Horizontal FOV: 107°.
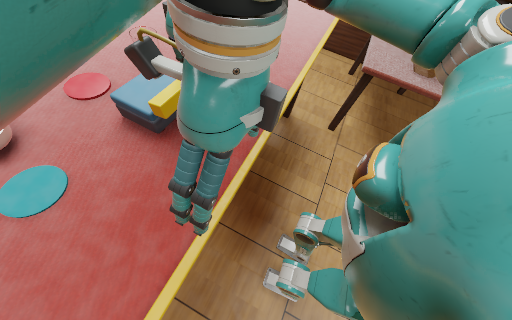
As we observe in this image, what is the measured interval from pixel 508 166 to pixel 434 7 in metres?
0.303

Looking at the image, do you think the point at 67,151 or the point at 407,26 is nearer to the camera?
the point at 407,26

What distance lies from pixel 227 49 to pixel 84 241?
489mm

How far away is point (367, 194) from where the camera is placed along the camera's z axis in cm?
26.8

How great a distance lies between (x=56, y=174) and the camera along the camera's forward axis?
43.8cm

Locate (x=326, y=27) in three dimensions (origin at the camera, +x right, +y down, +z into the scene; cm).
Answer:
(38.0, -71.4, 103.8)

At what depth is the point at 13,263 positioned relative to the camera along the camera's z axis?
0.350 metres

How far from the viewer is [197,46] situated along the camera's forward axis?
91mm

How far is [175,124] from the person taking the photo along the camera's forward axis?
1.848 feet

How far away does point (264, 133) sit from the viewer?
57.1 cm

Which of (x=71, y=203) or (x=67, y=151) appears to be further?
(x=67, y=151)

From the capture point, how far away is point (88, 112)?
54.4cm

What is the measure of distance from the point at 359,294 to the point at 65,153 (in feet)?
2.272

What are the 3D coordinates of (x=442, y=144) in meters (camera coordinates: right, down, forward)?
(0.197, -0.016, 0.203)

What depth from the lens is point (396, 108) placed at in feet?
6.672

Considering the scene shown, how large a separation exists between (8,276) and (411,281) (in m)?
0.620

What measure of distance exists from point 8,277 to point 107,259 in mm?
153

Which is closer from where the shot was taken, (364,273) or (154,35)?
(154,35)

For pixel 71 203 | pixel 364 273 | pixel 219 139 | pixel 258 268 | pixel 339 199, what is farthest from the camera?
pixel 339 199

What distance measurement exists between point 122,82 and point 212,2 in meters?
0.711

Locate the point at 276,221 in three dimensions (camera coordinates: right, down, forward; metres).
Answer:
(0.132, 0.395, 1.238)

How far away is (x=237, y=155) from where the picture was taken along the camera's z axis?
53.6 centimetres

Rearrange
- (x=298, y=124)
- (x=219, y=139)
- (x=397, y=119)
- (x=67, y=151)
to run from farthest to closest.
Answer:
(x=397, y=119) > (x=298, y=124) > (x=67, y=151) > (x=219, y=139)
